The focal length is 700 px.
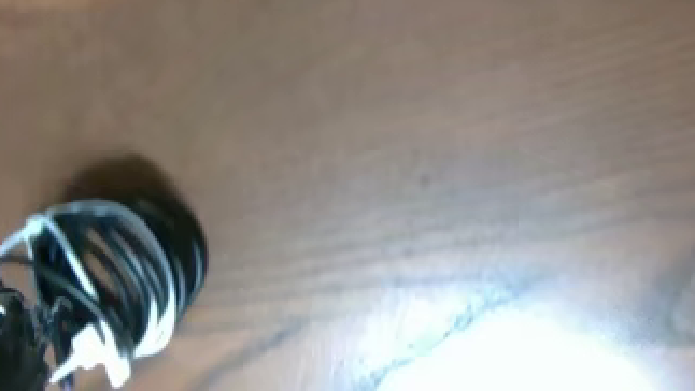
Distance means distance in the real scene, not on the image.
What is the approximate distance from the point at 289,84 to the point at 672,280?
189 millimetres

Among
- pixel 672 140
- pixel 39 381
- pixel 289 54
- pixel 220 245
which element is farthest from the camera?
pixel 220 245

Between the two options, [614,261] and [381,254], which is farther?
[381,254]

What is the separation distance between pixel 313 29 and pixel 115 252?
0.440ft

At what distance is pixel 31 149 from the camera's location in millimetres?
368

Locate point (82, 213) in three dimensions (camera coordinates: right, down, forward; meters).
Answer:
(-0.121, 0.008, 0.326)

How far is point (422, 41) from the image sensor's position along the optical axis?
1.008 ft

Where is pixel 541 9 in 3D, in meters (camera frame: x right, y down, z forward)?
(0.084, -0.080, 0.292)

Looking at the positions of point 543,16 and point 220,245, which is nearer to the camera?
point 543,16

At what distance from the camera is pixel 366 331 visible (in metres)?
0.33

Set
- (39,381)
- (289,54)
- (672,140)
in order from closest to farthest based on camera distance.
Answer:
(39,381), (672,140), (289,54)

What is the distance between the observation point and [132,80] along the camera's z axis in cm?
34.8

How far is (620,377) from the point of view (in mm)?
306

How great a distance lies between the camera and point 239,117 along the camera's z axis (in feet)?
1.10

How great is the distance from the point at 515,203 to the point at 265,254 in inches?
4.75

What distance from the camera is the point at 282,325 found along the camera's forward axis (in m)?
0.34

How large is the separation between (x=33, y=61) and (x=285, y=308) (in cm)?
18.2

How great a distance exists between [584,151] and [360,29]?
0.11m

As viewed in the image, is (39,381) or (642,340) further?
(642,340)

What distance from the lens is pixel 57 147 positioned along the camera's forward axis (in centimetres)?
36.4

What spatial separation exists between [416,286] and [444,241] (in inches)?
0.98

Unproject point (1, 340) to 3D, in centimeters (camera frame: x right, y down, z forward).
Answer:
(-4.3, 1.8, 9.0)

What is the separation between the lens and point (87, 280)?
1.028 feet
